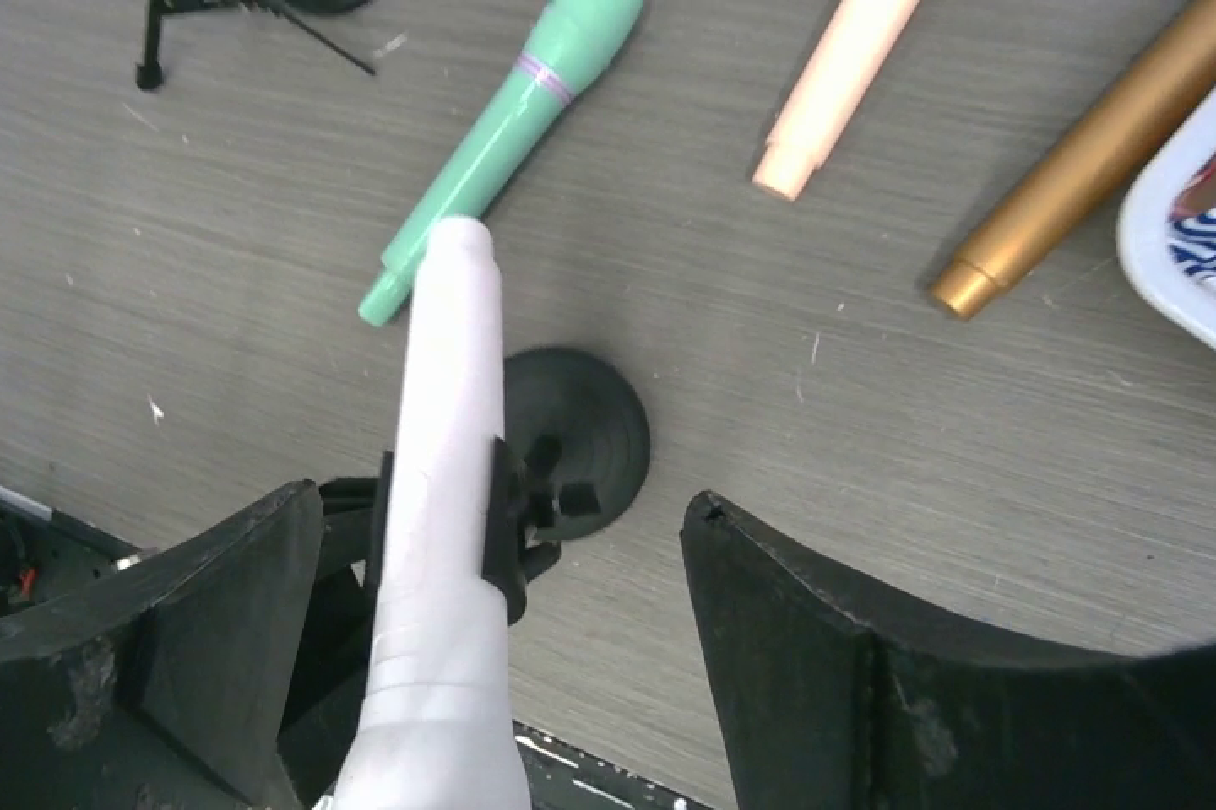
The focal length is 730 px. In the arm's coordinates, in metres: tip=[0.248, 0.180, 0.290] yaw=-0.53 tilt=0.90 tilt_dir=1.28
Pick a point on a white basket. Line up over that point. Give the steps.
White basket: at (1183, 238)
Going straight down, the gripper lands at: (644, 444)
Gap right in the image ≈ 0.213 m
Gap up in the image ≈ 0.085 m
Image right, in the arm's axes = (cos(yaw), sin(yaw)) = (cos(-0.53), sin(-0.53)) = (0.863, -0.506)
Image up, in the arm's axes = (-sin(yaw), cos(yaw)) = (0.506, 0.863)
Move = gap right × image right + gap up × image up = 0.213 × (0.863, -0.506) + 0.085 × (0.506, 0.863) = (0.227, -0.034) m
Goal = tip + move = (0.248, 0.180) + (0.227, -0.034) = (0.475, 0.146) m
Length of the move = √(0.227² + (-0.034)²) = 0.230 m
Lined up before moving (within 0.02 m)? 0.230 ≥ 0.02, so no
